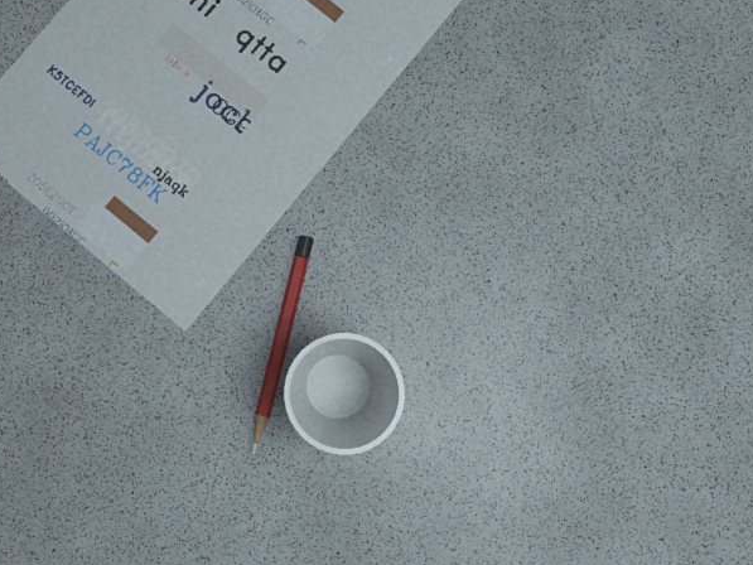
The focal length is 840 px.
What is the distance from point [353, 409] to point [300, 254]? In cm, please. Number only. 10.8
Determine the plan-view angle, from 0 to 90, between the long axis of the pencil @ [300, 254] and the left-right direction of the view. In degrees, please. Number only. 77
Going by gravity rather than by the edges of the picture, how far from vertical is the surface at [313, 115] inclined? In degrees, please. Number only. 90
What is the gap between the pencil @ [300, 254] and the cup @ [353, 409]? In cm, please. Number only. 1.4
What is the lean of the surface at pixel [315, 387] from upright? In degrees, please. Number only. 90
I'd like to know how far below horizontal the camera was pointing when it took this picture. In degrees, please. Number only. 83
